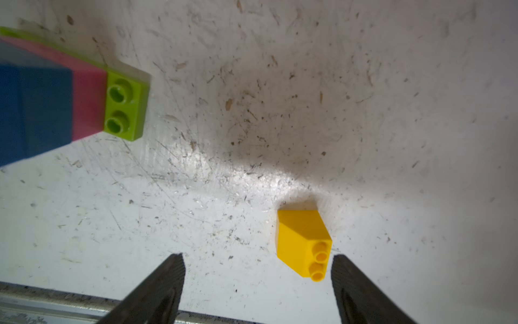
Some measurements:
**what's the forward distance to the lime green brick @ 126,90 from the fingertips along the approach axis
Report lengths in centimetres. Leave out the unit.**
3.5

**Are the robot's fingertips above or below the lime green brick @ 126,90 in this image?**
below

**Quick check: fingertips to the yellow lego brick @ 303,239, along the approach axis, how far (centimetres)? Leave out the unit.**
1.9

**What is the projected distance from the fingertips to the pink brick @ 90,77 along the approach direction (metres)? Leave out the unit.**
0.028

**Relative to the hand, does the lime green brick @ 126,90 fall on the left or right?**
left

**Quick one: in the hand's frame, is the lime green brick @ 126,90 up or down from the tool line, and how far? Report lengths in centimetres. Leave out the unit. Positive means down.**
-7.7

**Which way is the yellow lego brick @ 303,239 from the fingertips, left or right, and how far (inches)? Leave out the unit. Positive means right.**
+1.1

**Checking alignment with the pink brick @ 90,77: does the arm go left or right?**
left

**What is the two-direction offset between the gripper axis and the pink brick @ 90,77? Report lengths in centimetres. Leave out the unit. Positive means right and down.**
-7.7, -8.3

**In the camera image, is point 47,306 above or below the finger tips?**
below

